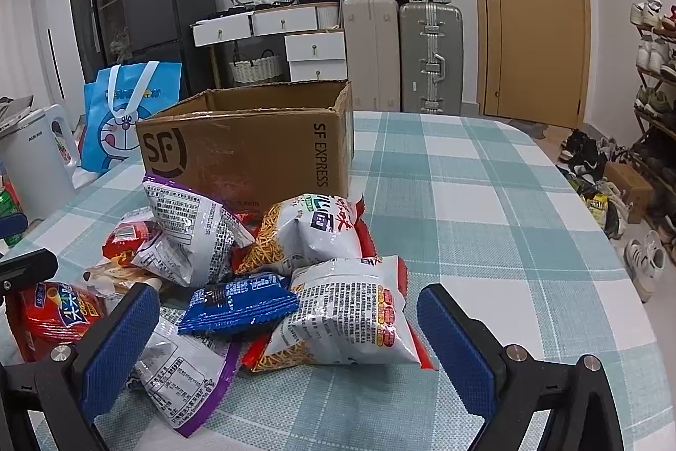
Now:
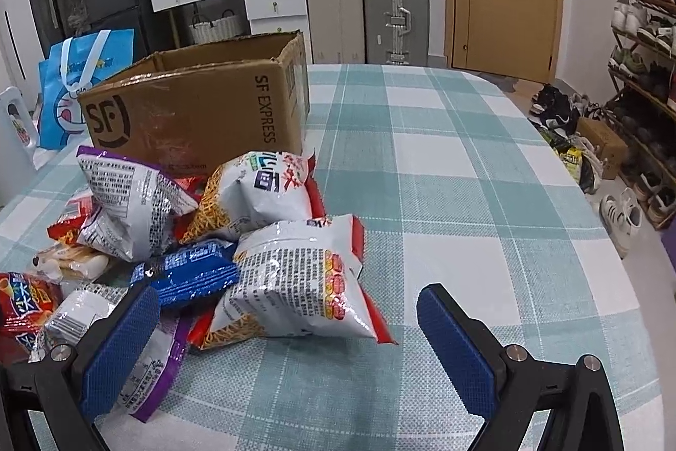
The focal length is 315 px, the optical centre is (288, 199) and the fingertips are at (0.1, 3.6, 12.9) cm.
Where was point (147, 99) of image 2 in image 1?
[207, 135]
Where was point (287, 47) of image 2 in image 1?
[340, 96]
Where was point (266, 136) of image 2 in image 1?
[320, 180]
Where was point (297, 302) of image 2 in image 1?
[351, 330]
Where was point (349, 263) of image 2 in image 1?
[397, 298]
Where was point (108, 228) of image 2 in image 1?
[167, 253]
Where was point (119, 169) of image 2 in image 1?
[185, 199]
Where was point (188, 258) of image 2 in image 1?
[250, 286]
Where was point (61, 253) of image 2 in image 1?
[113, 271]
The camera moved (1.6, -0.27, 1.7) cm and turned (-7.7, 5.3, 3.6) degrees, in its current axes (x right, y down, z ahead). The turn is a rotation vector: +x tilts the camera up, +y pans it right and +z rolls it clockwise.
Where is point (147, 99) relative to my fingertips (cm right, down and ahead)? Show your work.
In image 1: (207, 135)
Lens distortion: too large to triangulate
Depth ≈ 22.1 cm
Right of the camera ≈ -11.1 cm
Down from the camera ≈ -7.9 cm
From the fingertips = (right, down, depth) − fingertips = (-11.1, -7.9, 22.1) − (0.1, 3.6, 12.9) = (-11.2, -11.5, 9.2) cm
Between the fingers? no
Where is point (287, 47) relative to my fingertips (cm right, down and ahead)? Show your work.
In image 1: (340, 96)
Lens distortion: too large to triangulate
Depth ≈ 22.9 cm
Right of the camera ≈ -0.1 cm
Down from the camera ≈ -12.1 cm
From the fingertips = (right, down, depth) − fingertips = (-0.1, -12.1, 22.9) − (0.1, 3.6, 12.9) = (-0.2, -15.7, 10.0) cm
Between the fingers? no
